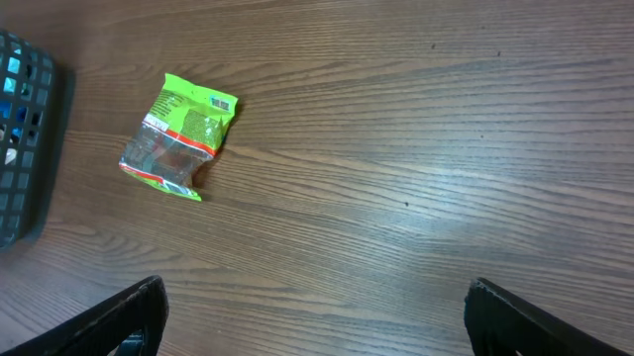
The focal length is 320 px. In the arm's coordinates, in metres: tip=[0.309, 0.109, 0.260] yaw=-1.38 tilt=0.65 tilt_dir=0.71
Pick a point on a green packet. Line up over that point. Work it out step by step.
Green packet: pixel (174, 143)
Spot straight below the gripper: (404, 239)
Error right in the image ~ -0.301 m
Error up in the image ~ 0.123 m
Image right, in the arm's axes = (cos(yaw), sin(yaw)) = (cos(-1.38), sin(-1.38)) = (0.190, -0.982)
Image up, in the arm's axes = (-sin(yaw), cos(yaw)) = (0.982, 0.190)
Move = error right * image right + error up * image up = -0.301 * (0.190, -0.982) + 0.123 * (0.982, 0.190) = (0.064, 0.319) m
Target = tip + move = (0.309, 0.109) + (0.064, 0.319) = (0.373, 0.428) m
Length of the move = sqrt(0.064**2 + 0.319**2) = 0.325 m
Already lined up (within 0.02 m)? 0.325 >= 0.02, so no
